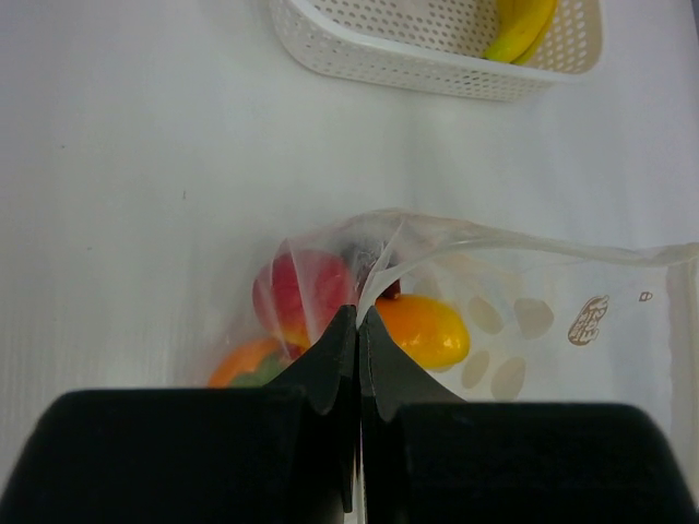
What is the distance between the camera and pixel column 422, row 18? 44.2 cm
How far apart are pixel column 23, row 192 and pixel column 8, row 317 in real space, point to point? 8.3 cm
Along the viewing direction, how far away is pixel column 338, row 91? 39.2 cm
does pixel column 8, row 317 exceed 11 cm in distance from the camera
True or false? True
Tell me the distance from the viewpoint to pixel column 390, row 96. 41.5 cm
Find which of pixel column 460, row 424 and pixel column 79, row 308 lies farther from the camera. Pixel column 79, row 308
